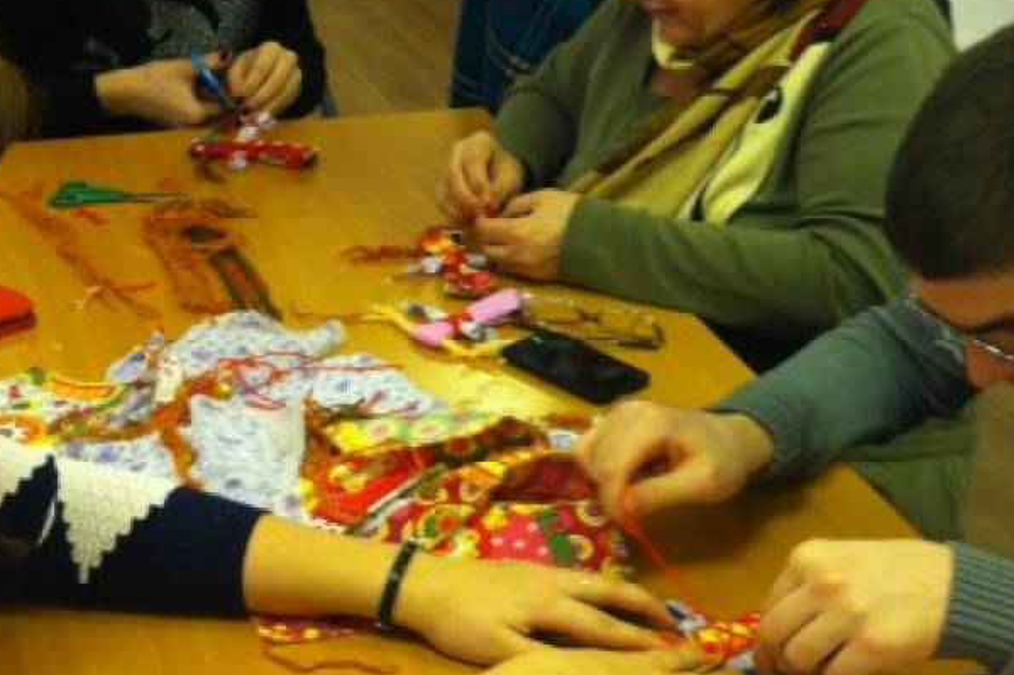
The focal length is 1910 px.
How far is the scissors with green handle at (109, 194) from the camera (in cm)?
208.2
